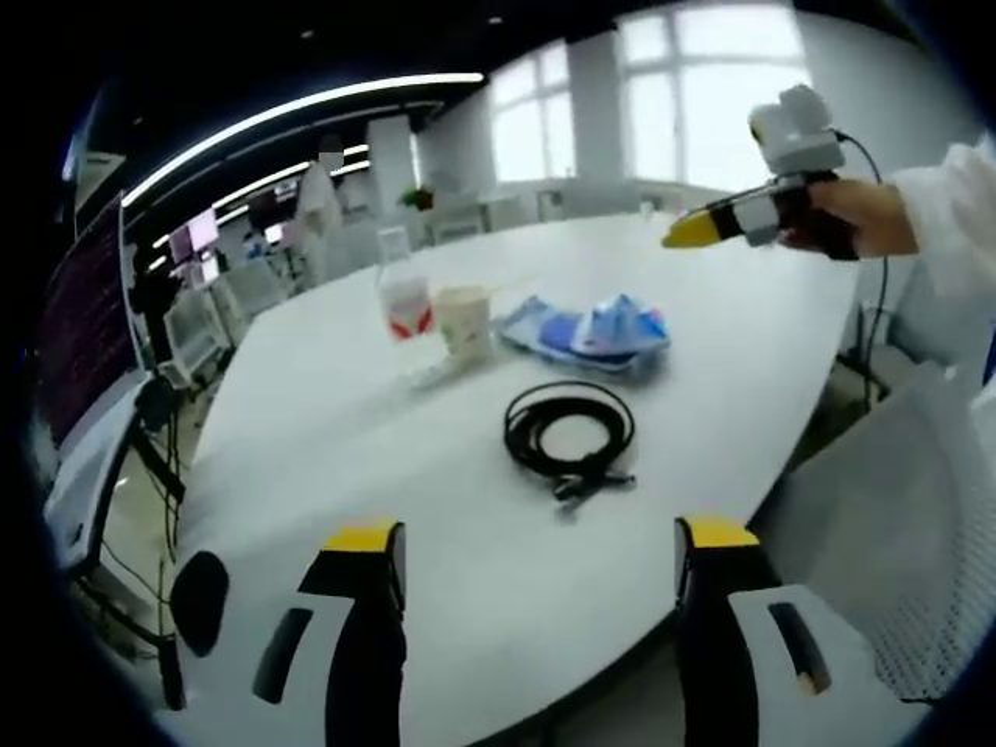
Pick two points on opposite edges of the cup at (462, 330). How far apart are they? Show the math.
Physical size ≈ 9.5 cm
Edges: (461, 286), (463, 363)
Size in pixels = √((463 − 461)² + (363 − 286)²) = 77 px
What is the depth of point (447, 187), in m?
4.693
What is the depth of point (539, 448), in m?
0.270
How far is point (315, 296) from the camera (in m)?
0.810
